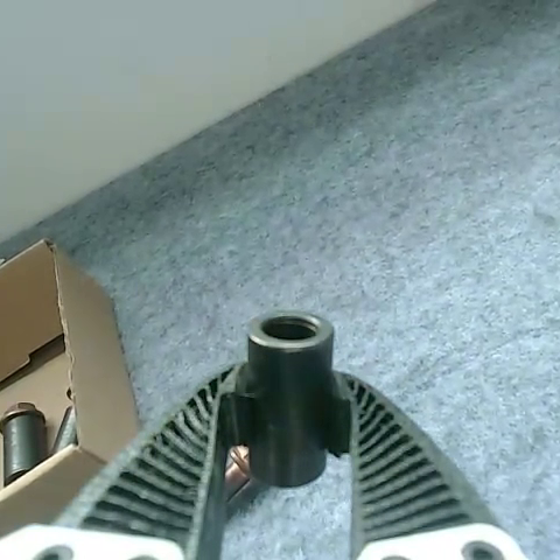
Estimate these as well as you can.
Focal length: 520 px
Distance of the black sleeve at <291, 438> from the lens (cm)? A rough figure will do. 11 cm
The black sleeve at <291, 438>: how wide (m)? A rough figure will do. 0.02 m
